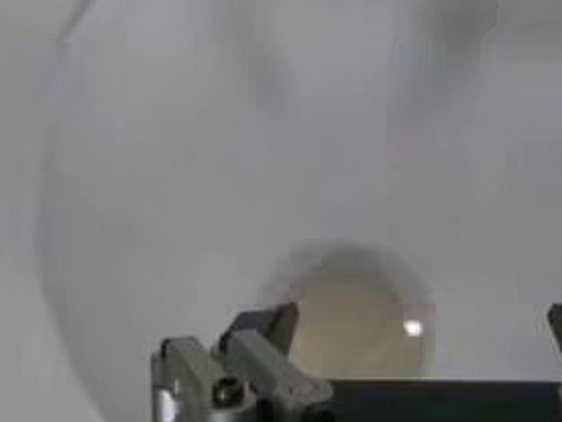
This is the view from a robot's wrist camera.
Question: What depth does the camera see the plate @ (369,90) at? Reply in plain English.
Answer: Seen from the camera, the plate @ (369,90) lies at a depth of 32.4 cm.

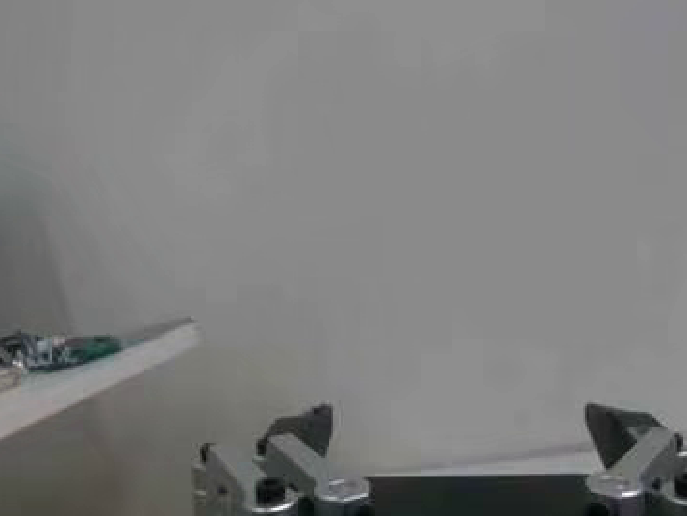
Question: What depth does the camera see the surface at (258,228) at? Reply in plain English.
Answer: Seen from the camera, the surface at (258,228) lies at a depth of 71.6 cm.

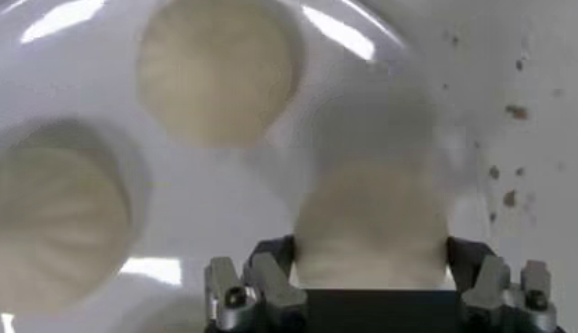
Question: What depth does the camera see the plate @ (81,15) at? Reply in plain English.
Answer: Seen from the camera, the plate @ (81,15) lies at a depth of 26.3 cm.

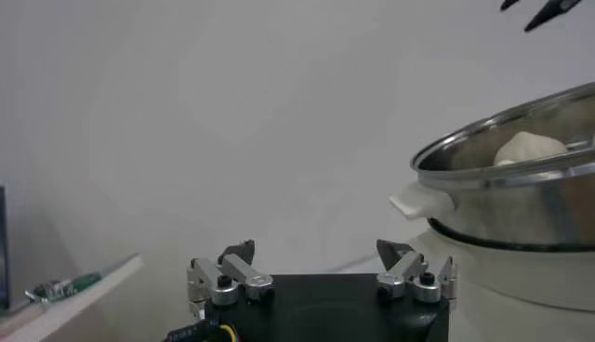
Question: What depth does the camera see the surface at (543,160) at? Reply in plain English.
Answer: Seen from the camera, the surface at (543,160) lies at a depth of 21.1 cm.

